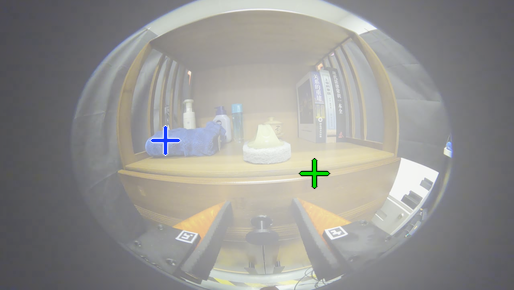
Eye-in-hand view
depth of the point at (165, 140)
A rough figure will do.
around 22 cm
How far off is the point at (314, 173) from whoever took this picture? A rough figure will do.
around 15 cm
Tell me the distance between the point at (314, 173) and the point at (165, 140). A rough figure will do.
around 29 cm
